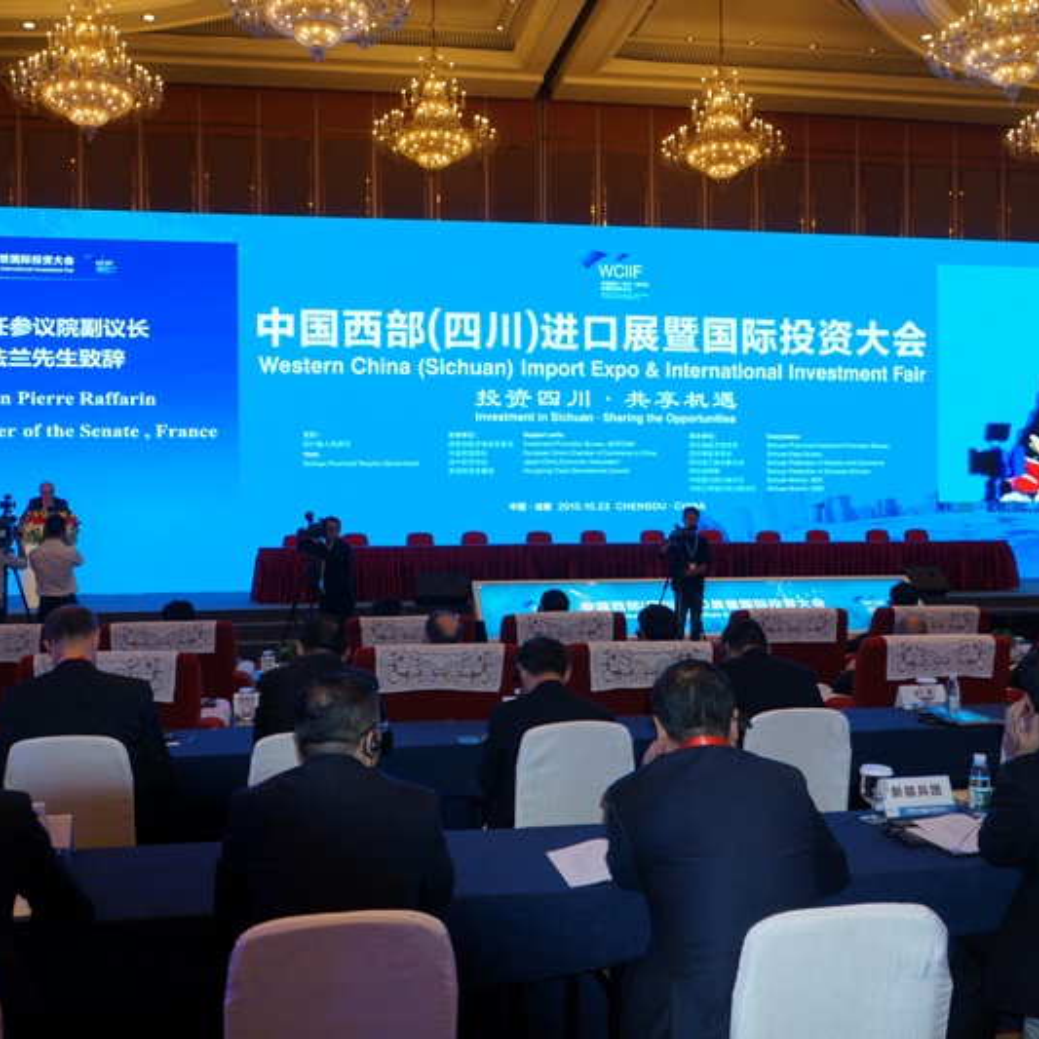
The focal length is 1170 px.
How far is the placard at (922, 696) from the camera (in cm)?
538.9
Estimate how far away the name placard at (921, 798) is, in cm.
366.0
